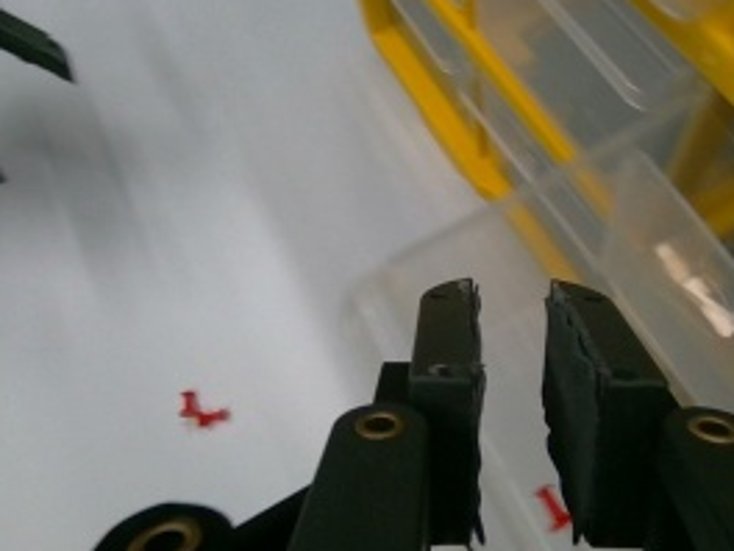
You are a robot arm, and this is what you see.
The surface at <340, 12> lies at roughly 0.452 m from the camera.
Of the two, the surface at <398, 474> and the surface at <173, 151>, the one nearest the camera is the surface at <398, 474>.
Between the surface at <665, 70> and the surface at <262, 416>, the greater distance from the camera belongs to the surface at <262, 416>.
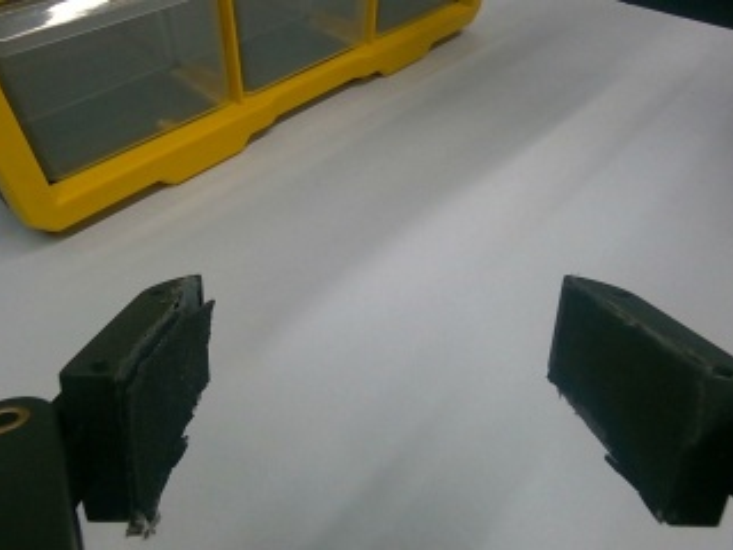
The surface at <99, 473> lies at roughly 0.062 m from the camera.
Of the two, the surface at <456, 250> and the surface at <527, 503>, the one nearest the camera is the surface at <527, 503>.
Between the surface at <328, 46> and the surface at <200, 431>, the greater distance from the camera belongs to the surface at <328, 46>.
